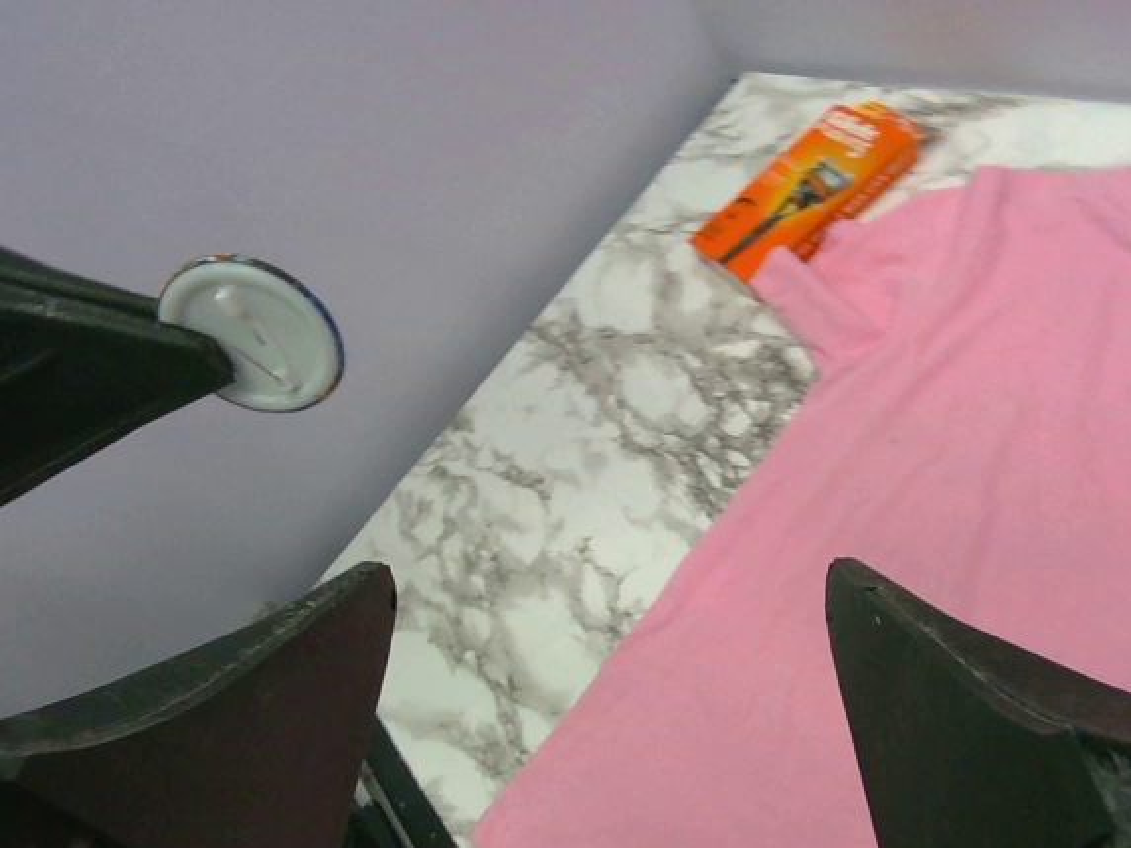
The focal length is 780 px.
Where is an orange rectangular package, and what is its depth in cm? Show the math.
Position in the image: (859, 147)
Endpoints: (726, 269), (897, 112)
Apparent size = sqrt((897 - 726)^2 + (269 - 112)^2) = 232 px
Physical size ≈ 19.5 cm
Distance = focal length * physical size / apparent size = 780 * 19.5 / 232 = 65.6 cm
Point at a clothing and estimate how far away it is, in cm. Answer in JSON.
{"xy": [1025, 433], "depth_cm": 47.0}
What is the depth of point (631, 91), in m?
0.793
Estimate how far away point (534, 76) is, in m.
0.724
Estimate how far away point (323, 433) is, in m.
0.741
